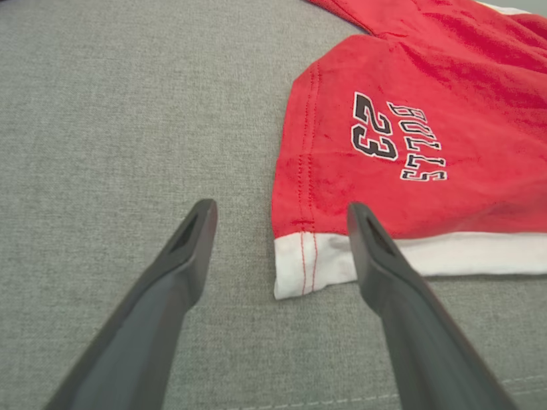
- What is the direct line distance between the spot at 235,49 and the shorts at 478,139 (m)?
- 0.161 metres
- If you stretched a string from the spot at 214,303 straight to the spot at 129,38, how long would it be (m)?
- 0.177 metres
- Check which of the spot at 214,303 and the spot at 129,38 is farther from the camera.
- the spot at 129,38
